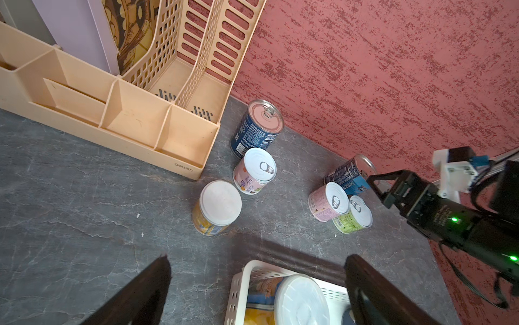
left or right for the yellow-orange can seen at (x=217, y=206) left
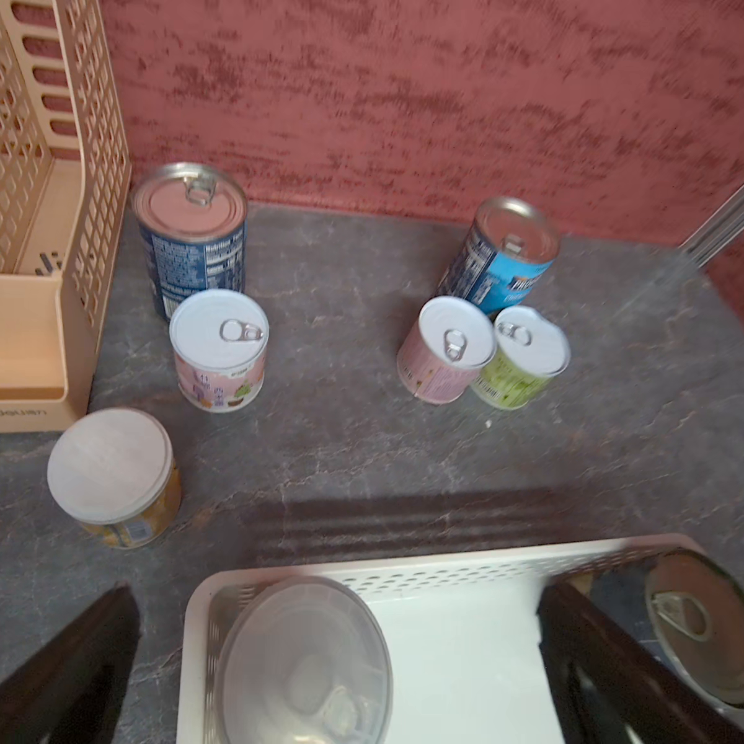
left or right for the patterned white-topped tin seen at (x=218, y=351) left
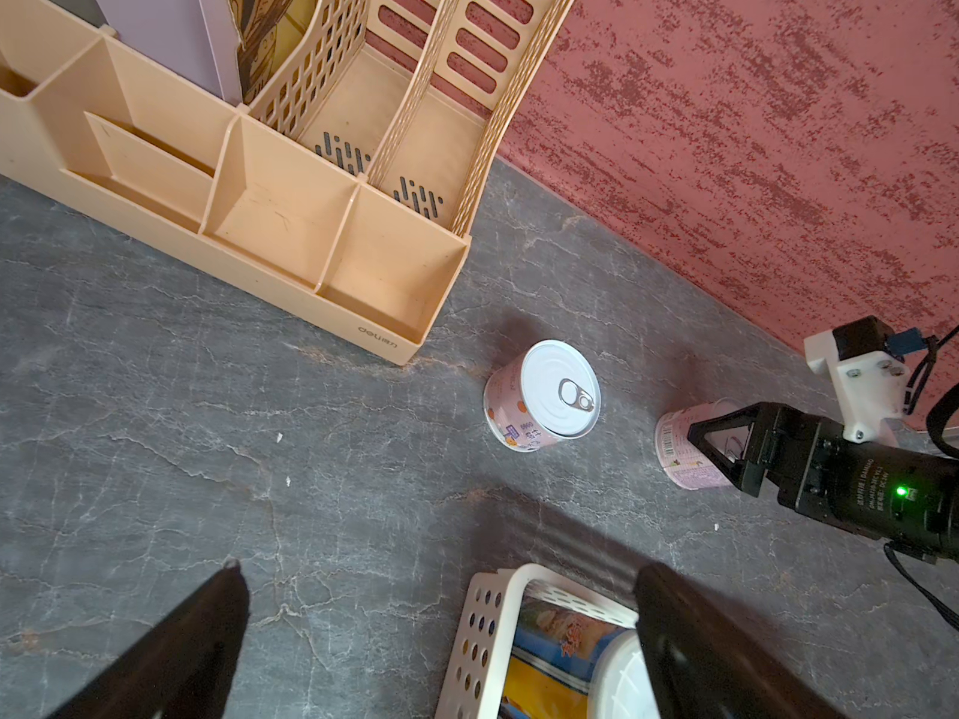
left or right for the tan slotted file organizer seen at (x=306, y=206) left
